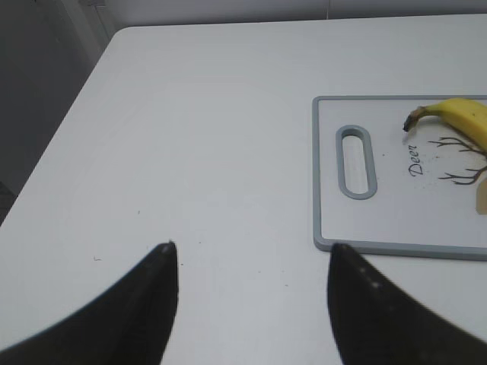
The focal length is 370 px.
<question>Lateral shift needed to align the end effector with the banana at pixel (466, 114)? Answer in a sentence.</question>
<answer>The lateral offset of the banana at pixel (466, 114) from the gripper fingertips is 9.6 inches to the right.</answer>
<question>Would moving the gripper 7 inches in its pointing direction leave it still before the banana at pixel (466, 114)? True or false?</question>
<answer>true</answer>
